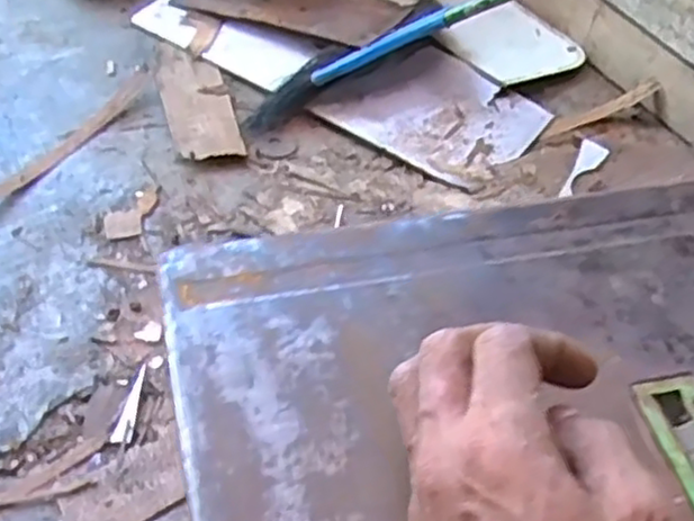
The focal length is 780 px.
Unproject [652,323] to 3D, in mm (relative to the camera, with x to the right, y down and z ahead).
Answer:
(148, 31, 386)

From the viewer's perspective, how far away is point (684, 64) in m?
0.998

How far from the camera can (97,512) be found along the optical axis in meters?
0.669

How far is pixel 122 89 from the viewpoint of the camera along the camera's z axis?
3.384 feet

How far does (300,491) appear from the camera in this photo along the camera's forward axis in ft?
1.039

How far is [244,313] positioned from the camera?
1.198 feet

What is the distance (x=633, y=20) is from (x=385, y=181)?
0.408 metres

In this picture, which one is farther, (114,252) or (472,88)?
(472,88)

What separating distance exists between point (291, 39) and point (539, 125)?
35.0 centimetres

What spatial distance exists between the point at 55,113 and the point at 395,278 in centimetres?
75.8

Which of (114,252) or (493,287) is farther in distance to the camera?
(114,252)

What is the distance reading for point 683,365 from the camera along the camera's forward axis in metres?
0.373

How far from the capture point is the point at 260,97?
102.6cm

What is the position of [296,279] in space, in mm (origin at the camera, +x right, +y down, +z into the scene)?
(-25, 9, 381)

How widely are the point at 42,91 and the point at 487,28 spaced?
2.082 feet

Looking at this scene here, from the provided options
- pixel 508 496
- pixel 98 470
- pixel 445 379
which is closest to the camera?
pixel 508 496

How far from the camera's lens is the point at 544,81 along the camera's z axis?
3.546 feet

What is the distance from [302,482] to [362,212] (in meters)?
0.613

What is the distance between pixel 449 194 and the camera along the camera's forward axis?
0.935m

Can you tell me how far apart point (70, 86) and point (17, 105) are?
74 millimetres

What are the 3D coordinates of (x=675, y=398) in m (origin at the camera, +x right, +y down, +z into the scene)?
(0.151, 0.064, 0.367)

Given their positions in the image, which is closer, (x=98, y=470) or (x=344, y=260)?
(x=344, y=260)

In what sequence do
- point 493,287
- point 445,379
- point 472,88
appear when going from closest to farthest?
point 445,379 < point 493,287 < point 472,88
